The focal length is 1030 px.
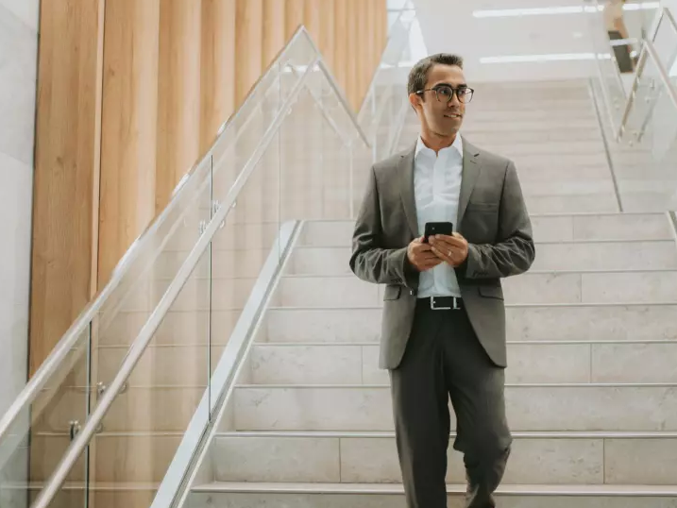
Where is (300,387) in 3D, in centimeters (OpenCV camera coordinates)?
(-16, 58, 446)

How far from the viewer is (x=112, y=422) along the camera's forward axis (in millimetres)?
3274

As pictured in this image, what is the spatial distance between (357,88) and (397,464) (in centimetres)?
695

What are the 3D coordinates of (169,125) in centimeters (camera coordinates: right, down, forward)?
(-94, -72, 581)

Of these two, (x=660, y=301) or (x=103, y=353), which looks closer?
(x=103, y=353)

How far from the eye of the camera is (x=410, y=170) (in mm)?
3207

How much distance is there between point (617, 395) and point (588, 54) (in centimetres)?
820

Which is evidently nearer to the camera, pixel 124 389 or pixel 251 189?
pixel 124 389

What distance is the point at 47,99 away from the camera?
457 centimetres

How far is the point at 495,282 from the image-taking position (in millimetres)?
3105

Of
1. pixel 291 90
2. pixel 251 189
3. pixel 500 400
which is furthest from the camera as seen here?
pixel 291 90

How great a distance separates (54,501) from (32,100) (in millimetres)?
2193

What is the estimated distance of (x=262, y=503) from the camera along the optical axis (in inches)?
149

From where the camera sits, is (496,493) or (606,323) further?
(606,323)

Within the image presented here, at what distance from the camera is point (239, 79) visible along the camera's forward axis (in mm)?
6879

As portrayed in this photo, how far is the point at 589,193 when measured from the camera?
8.30 meters

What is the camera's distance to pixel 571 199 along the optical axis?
8044mm

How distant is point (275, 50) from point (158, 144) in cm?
217

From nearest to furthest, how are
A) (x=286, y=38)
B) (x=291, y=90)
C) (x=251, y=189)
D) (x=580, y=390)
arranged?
(x=580, y=390)
(x=251, y=189)
(x=291, y=90)
(x=286, y=38)

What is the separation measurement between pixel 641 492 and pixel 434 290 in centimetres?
117

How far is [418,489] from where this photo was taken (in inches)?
120

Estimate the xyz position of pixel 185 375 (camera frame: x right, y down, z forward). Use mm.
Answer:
(-584, 465, 3982)

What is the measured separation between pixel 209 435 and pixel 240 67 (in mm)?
3363
